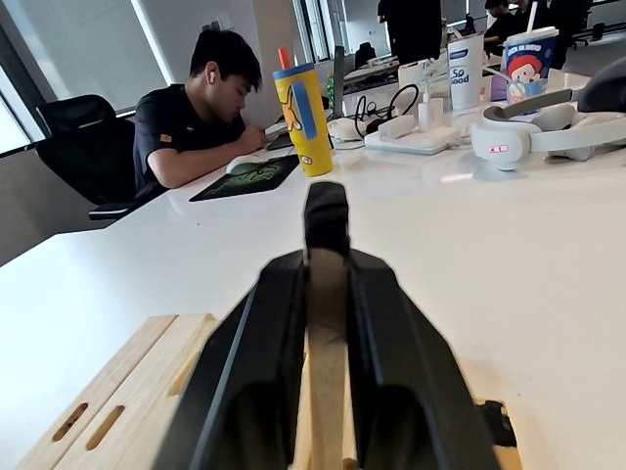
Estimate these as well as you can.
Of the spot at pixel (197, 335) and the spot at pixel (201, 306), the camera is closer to the spot at pixel (197, 335).
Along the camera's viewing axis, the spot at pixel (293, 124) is 23.3 inches out.
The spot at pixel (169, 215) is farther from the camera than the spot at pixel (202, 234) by 5.6 inches.
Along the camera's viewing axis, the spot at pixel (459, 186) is 17.2 inches out.
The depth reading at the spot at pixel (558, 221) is 12.1 inches.
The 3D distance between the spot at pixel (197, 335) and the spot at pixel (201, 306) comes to 3.1 inches.
